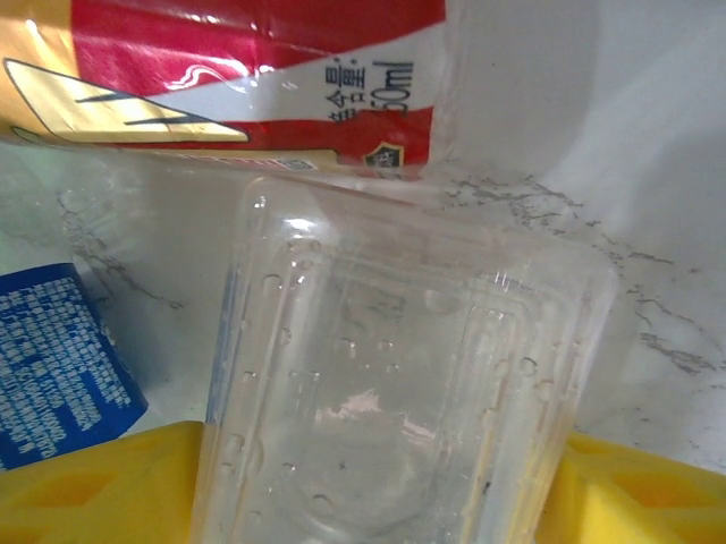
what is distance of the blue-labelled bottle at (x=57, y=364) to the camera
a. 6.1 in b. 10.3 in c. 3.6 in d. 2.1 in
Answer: c. 3.6 in
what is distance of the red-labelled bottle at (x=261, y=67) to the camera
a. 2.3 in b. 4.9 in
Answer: a. 2.3 in
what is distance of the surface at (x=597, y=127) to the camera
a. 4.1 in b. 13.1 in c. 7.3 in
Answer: a. 4.1 in
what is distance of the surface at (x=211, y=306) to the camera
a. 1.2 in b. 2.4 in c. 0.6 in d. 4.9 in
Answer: d. 4.9 in
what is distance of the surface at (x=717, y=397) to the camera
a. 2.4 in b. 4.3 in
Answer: b. 4.3 in
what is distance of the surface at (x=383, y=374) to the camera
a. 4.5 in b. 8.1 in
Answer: a. 4.5 in
